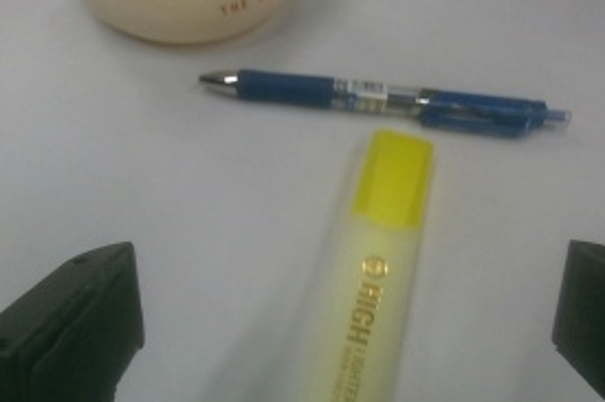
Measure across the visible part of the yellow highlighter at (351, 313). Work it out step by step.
Actual span ≈ 2.7 cm
Endpoints: (322, 307), (406, 325)
Span in the image = √((406 − 322)² + (325 − 307)²) = 86 px
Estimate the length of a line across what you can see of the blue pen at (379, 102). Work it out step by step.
Actual span ≈ 15.1 cm
Endpoints: (200, 83), (565, 123)
Span in the image = √((565 − 200)² + (123 − 83)²) = 367 px
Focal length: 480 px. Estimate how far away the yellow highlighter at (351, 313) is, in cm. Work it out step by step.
Distance from the camera = focal length × actual span ÷ span in the image = 480 × 2.7 ÷ 86 = 15.1 cm
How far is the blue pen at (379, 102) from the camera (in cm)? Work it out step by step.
Distance from the camera = focal length × actual span ÷ span in the image = 480 × 15.1 ÷ 367 = 19.7 cm
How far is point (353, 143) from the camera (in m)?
0.19
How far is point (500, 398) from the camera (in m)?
0.15
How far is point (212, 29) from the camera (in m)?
0.20
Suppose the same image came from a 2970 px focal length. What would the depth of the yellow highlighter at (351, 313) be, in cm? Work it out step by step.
Distance from the camera = focal length × actual span ÷ span in the image = 2970 × 2.7 ÷ 86 = 93.2 cm
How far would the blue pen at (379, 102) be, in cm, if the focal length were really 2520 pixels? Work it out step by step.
Distance from the camera = focal length × actual span ÷ span in the image = 2520 × 15.1 ÷ 367 = 103.7 cm
